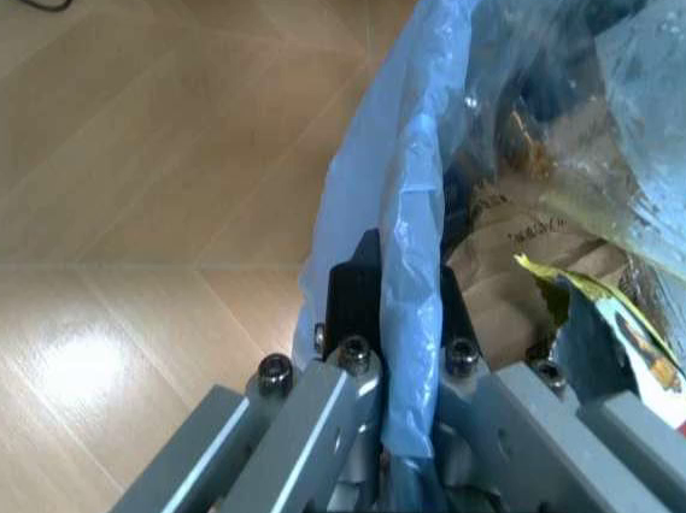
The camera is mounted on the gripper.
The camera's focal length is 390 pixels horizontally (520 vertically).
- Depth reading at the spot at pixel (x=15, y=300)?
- 0.674 m
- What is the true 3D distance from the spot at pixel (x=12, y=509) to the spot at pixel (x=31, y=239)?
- 0.330 m
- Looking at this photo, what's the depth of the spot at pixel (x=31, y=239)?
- 0.695 m
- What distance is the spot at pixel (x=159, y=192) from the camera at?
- 0.770 m
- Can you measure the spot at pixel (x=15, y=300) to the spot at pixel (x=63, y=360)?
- 0.110 m
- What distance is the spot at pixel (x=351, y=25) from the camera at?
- 0.969 m
